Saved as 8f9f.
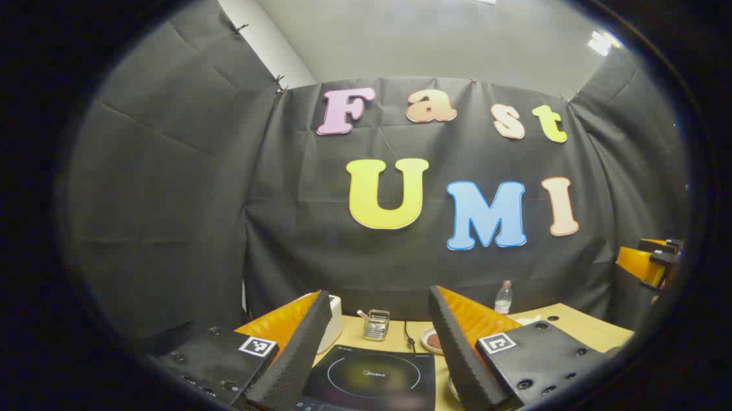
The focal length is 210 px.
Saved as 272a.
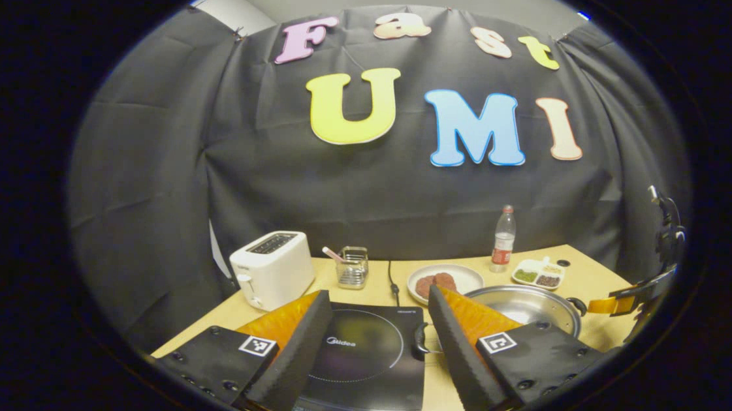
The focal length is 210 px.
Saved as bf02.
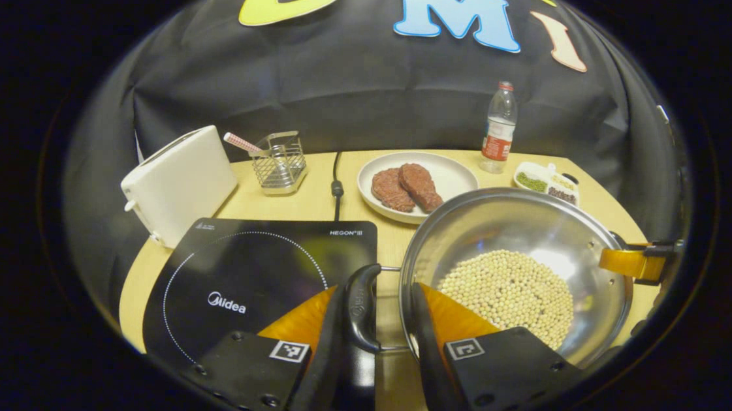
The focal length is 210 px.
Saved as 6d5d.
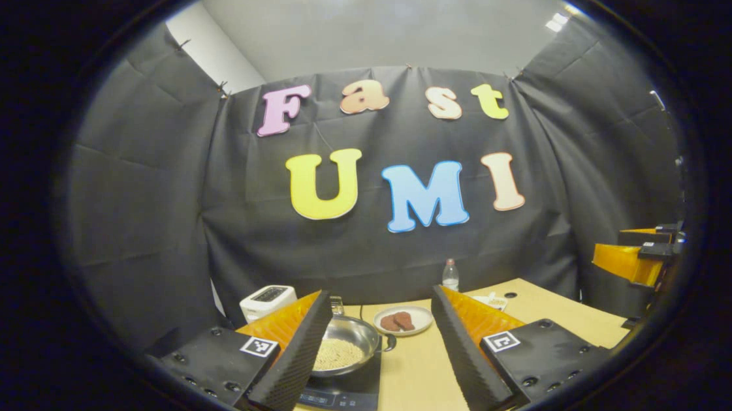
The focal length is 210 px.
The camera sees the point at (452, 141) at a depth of 0.948 m.
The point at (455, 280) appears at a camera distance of 0.694 m.
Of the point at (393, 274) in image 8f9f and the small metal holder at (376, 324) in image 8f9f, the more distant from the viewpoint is the point at (393, 274) in image 8f9f.
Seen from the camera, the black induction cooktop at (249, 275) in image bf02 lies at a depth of 0.169 m.
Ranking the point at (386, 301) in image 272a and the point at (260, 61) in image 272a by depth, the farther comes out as the point at (260, 61) in image 272a.
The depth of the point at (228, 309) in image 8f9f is 0.669 m.
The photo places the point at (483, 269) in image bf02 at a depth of 0.207 m.
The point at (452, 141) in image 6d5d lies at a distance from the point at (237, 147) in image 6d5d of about 1.157 m.
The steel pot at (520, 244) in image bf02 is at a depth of 0.218 m.
